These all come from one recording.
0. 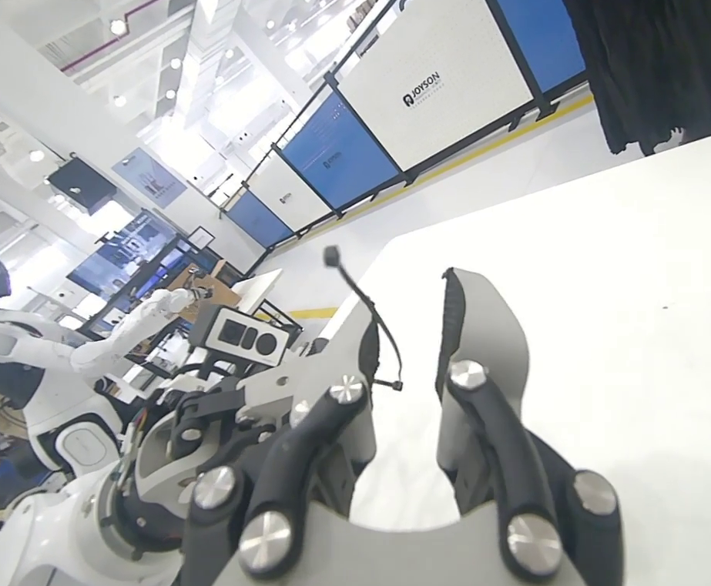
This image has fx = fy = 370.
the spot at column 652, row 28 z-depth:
32 inches
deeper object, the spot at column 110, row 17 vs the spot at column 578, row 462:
the spot at column 110, row 17
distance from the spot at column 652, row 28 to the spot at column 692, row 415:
46 inches
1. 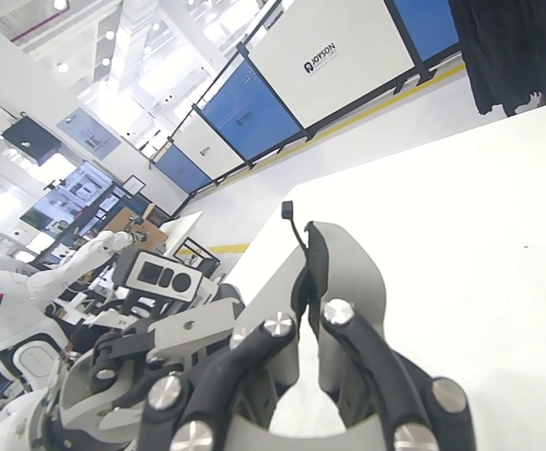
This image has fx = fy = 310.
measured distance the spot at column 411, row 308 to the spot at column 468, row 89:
77 inches
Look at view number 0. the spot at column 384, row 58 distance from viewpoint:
97 inches
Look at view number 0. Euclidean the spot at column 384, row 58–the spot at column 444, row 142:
28 inches
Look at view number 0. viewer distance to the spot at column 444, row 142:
105 inches
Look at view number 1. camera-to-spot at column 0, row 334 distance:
56 inches
